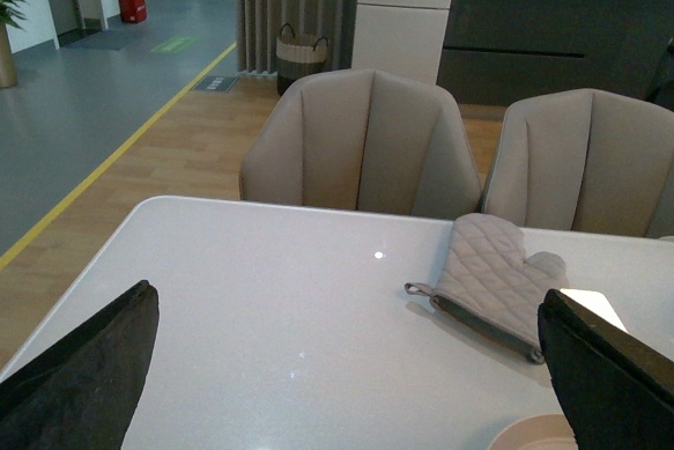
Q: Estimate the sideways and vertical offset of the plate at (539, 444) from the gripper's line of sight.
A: 0.213 m to the right / 0.341 m down
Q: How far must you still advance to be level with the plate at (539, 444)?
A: Approximately 0.181 m
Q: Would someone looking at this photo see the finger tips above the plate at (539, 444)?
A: Yes
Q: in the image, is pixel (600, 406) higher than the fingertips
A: No
